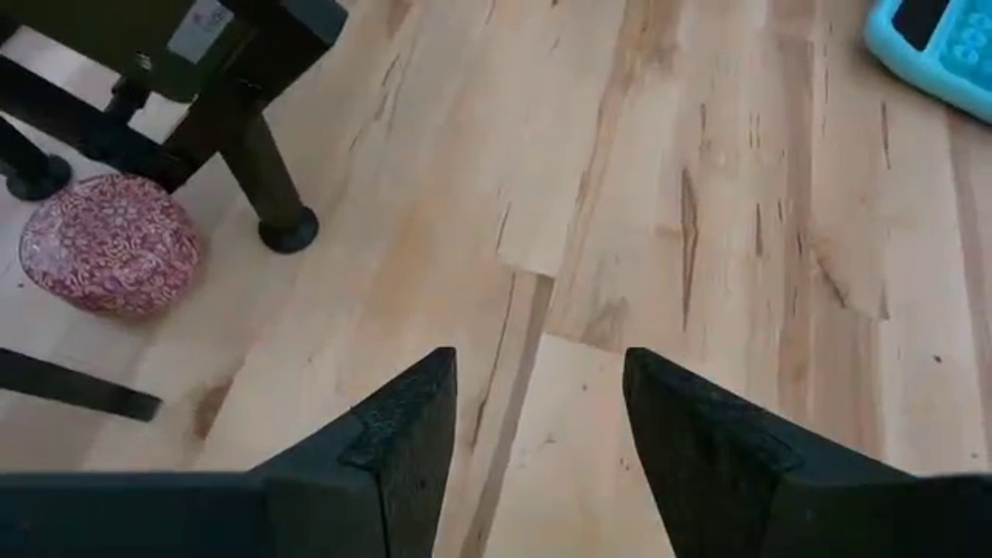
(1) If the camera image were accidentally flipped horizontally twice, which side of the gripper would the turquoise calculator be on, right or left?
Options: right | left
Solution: right
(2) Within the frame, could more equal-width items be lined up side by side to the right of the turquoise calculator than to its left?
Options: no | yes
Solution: no
